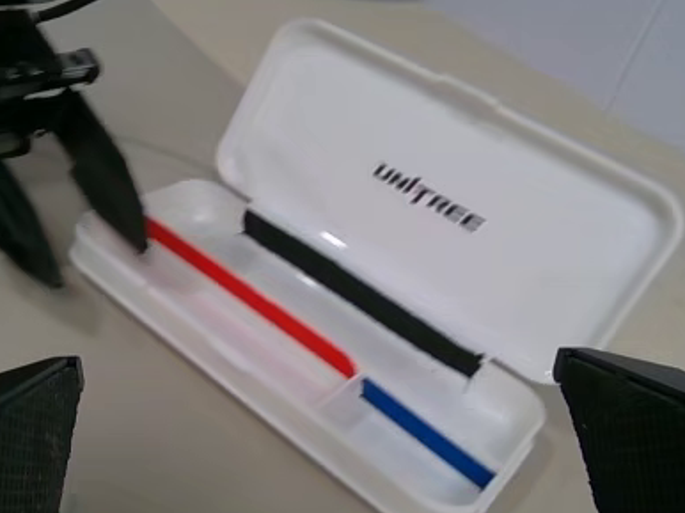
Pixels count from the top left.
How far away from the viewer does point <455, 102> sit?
0.306 metres, roughly.
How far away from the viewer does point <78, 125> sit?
0.294 metres, roughly.
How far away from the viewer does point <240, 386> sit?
0.257 metres, roughly.
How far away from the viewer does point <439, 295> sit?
0.299 metres, roughly.
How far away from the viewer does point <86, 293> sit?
0.279 metres, roughly.
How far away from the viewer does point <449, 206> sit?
0.302 metres, roughly.
